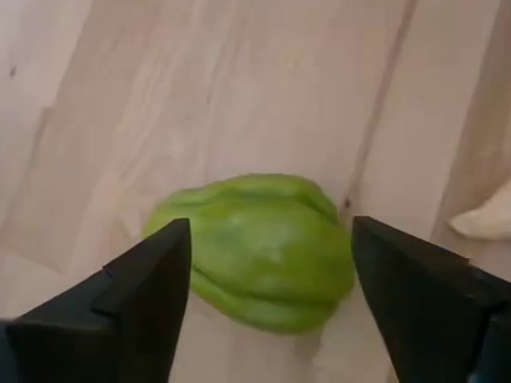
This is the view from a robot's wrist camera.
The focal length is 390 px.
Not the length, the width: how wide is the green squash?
It's about 0.070 m across.
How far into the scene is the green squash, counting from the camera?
That's 0.156 m.
